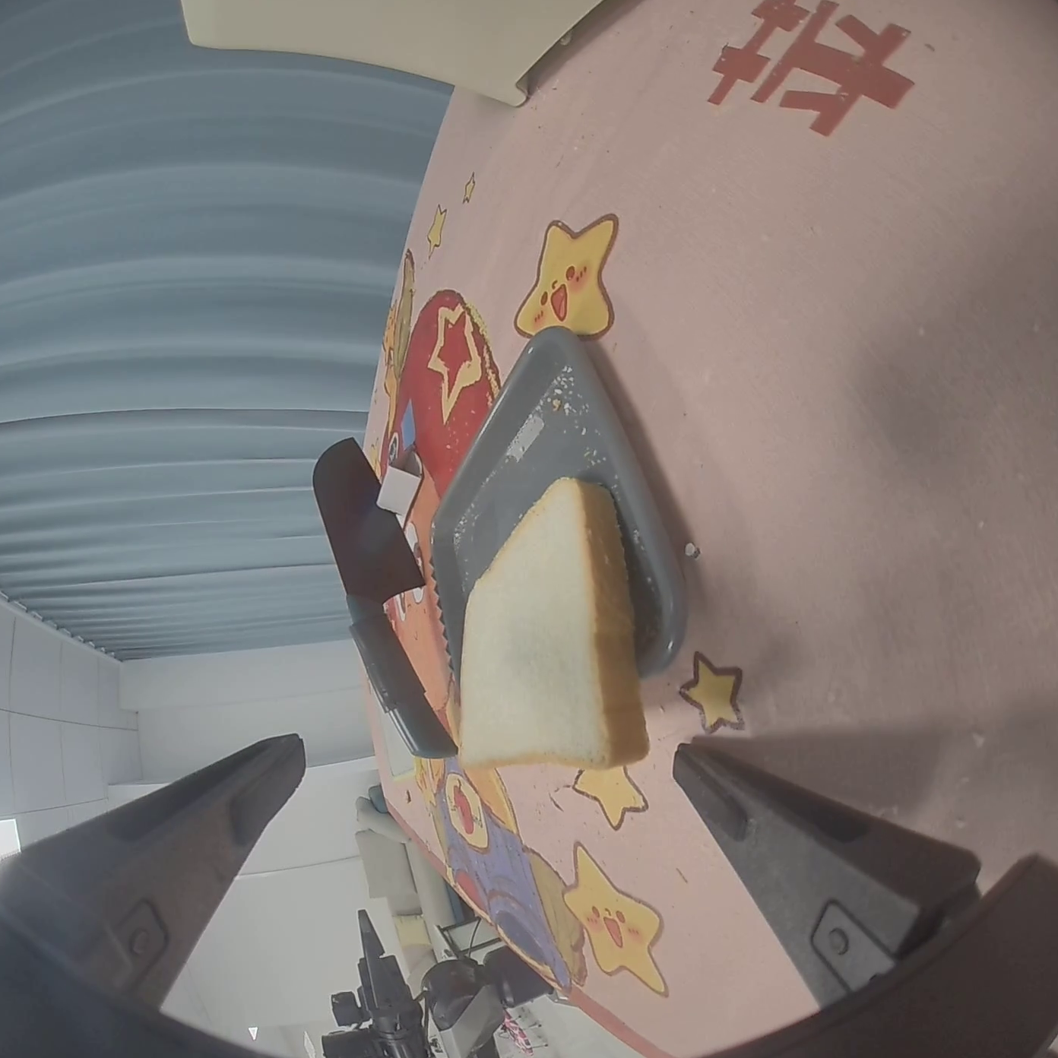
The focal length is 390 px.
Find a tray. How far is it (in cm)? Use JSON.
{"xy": [555, 426], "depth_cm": 13.1}
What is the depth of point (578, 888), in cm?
13.8
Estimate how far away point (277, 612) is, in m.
2.608
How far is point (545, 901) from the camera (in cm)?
16.4
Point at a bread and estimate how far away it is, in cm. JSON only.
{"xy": [549, 673], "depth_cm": 10.2}
